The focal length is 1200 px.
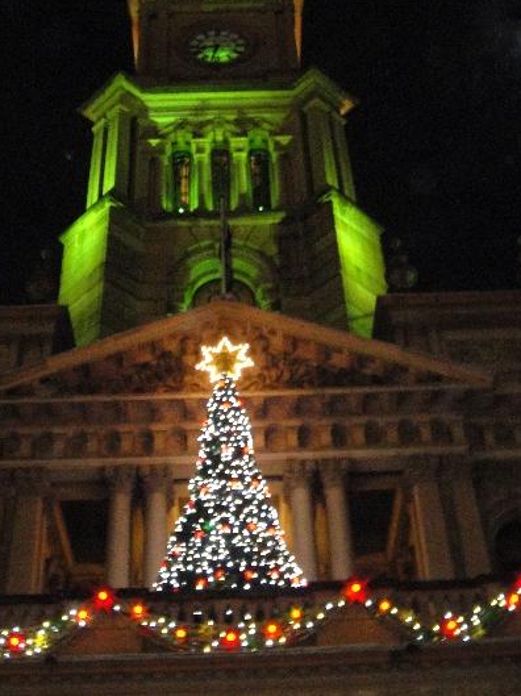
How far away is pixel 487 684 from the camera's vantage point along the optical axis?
1947 centimetres

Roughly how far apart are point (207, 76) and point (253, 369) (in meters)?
19.1

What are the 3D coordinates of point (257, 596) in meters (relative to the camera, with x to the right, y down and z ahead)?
(-0.06, 4.26, 20.70)

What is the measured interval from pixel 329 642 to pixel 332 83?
94.0 ft

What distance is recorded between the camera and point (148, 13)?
48.0 m

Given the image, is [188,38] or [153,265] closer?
[153,265]

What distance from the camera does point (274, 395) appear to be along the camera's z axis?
96.4ft

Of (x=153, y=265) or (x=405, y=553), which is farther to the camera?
(x=153, y=265)

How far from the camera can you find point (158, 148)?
42629 millimetres

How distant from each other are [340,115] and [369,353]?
17.7 metres

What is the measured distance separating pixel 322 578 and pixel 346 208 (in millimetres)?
16490

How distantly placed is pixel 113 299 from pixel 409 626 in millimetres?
19182

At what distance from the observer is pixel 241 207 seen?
134 feet

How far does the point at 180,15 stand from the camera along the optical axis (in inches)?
1887

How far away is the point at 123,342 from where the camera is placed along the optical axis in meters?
29.7

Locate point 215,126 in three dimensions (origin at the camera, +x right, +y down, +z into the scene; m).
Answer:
(-1.63, -7.94, 42.74)

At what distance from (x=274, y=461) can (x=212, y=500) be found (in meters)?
7.15

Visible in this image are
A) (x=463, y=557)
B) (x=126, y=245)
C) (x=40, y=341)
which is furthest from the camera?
(x=126, y=245)

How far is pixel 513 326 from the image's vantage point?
1309 inches

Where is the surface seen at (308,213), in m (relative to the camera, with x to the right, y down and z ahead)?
(1.61, -4.51, 40.17)

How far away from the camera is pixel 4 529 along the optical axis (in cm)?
2797

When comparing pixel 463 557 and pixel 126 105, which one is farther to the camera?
pixel 126 105

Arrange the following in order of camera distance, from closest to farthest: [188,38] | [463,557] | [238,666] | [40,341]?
[238,666], [463,557], [40,341], [188,38]
